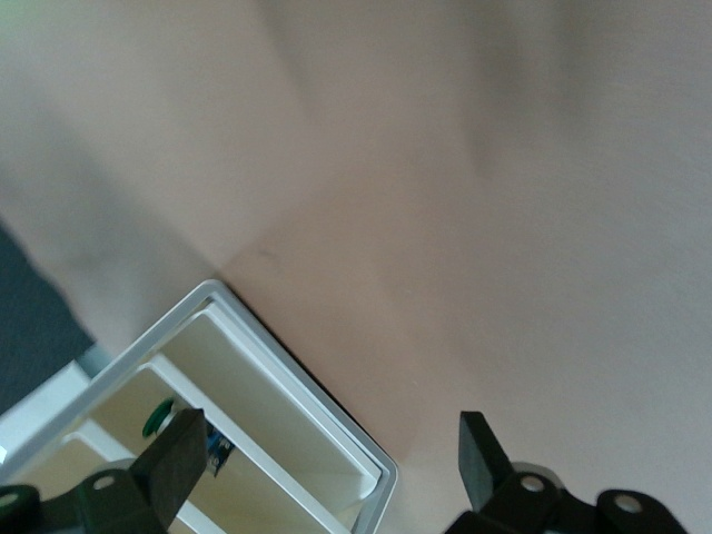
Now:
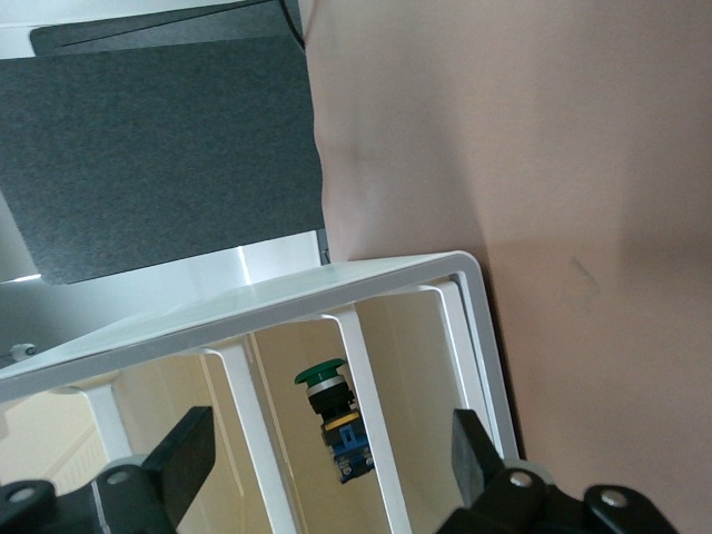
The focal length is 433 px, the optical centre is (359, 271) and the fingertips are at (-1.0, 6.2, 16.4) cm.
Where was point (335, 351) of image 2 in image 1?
[161, 395]
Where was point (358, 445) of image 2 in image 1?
[215, 439]
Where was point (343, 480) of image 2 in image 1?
[215, 470]
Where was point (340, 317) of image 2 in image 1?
[151, 361]
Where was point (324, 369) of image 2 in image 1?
[161, 412]
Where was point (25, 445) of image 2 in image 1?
out of view
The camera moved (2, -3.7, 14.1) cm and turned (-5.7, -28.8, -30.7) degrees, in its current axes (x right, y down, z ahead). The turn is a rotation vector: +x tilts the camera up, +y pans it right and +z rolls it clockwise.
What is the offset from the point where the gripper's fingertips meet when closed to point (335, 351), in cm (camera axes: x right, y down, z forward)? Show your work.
In image 1: (161, 395)
Lens distortion: small
With the camera's turn undone = (161, 395) rotated by (5.7, 28.8, 30.7) degrees = (363, 290)
Parallax in y = 290 - 351 = -61 px
Pixels from centre = 290 - 271 = 19 px
Depth = (focal length × move down - pixels from centre × move ahead) / parallax = (433 × (-3.7) - 19 × 14.1) / (-61) = (-1602.1 - 267.9) / (-61) = -1870 / (-61) = 30.7 cm
Right of the camera = (x - centre x) × depth / focal length = (335 - 359) × 30.7 / 433 = -1.7 cm
Down from the camera = (y - centre y) × depth / focal length = (351 - 271) × 30.7 / 433 = 5.7 cm
Offset = (right, down, depth) - fingertips = (-1.7, 5.7, 30.7) - (-1.0, 6.2, 16.4) = (-0.7, -0.5, 14.3) cm
Between the fingers? no
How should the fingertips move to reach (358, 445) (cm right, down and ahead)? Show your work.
In image 1: (215, 439)
Lens distortion: small
With the camera's turn undone = (215, 439) rotated by (5.7, 28.8, 30.7) degrees = (381, 350)
Parallax in y = 350 - 445 = -95 px
Pixels from centre = 350 - 271 = 79 px
Depth = (focal length × move down - pixels from centre × move ahead) / parallax = (433 × (-3.7) - 79 × 14.1) / (-95) = (-1602.1 - 1113.9) / (-95) = -2716 / (-95) = 28.6 cm
Right of the camera = (x - centre x) × depth / focal length = (358 - 359) × 28.6 / 433 = -0.1 cm
Down from the camera = (y - centre y) × depth / focal length = (445 - 271) × 28.6 / 433 = 11.5 cm
Offset = (right, down, depth) - fingertips = (-0.1, 11.5, 28.6) - (-1.0, 6.2, 16.4) = (0.9, 5.3, 12.2) cm
Between the fingers? no
